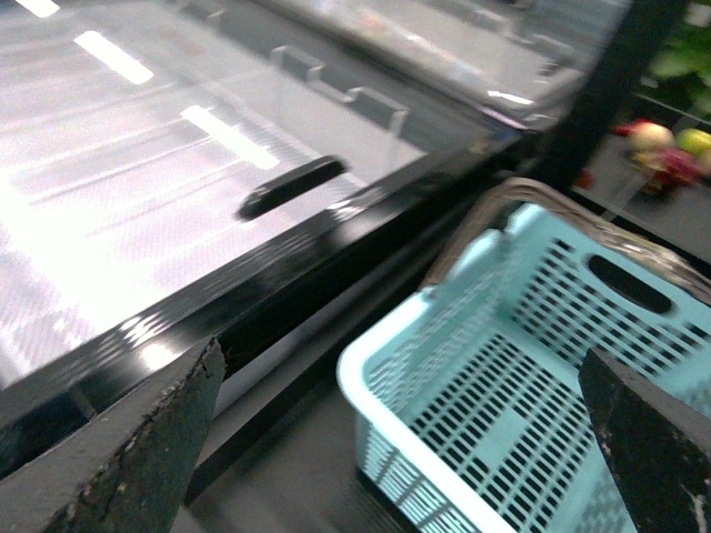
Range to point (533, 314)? 621 mm
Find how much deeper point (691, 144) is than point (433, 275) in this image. 796 mm
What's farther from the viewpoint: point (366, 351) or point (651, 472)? point (366, 351)
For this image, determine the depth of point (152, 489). 73 mm
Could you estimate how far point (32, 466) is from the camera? 62 mm
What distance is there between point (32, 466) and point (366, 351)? 298 mm
